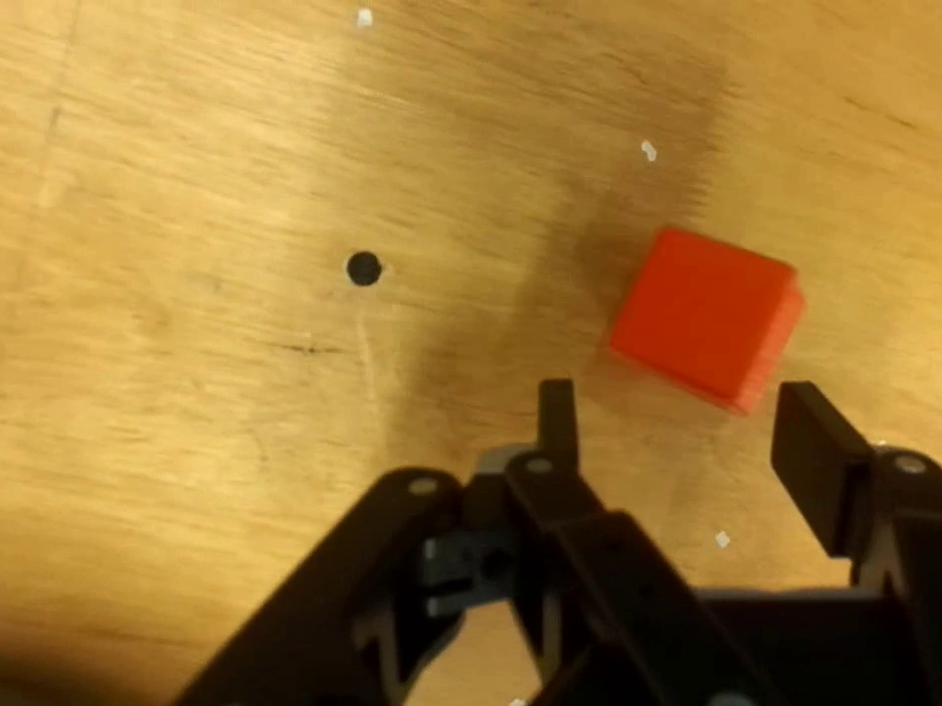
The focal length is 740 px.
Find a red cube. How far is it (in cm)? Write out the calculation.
Location: (709, 317)
Edge pixels: (634, 279), (784, 349)
Span in pixels = sqrt((784 - 634)^2 + (349 - 279)^2) = 166 px
Real span: about 4.3 cm
Distance from the camera = focal length * real span / span in pixels = 740 * 4.3 / 166 = 19.2 cm
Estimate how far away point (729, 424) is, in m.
0.23
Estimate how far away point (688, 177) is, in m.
0.21
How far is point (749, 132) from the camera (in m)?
0.22
